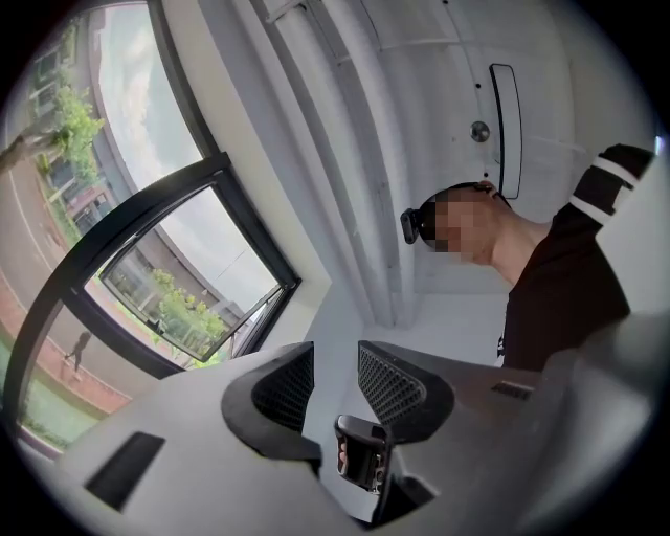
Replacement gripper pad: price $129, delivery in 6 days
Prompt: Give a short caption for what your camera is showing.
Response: Fisheye view of a person near windows

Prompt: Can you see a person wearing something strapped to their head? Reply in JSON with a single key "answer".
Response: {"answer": "yes"}

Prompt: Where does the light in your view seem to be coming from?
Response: Daylight is coming in through the windows on the left.

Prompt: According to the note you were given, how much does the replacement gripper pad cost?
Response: The replacement gripper pad costs $129.

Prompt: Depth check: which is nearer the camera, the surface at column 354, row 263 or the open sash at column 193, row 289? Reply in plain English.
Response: The open sash at column 193, row 289 is closer to the camera.

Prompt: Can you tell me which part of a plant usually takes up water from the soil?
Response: The roots

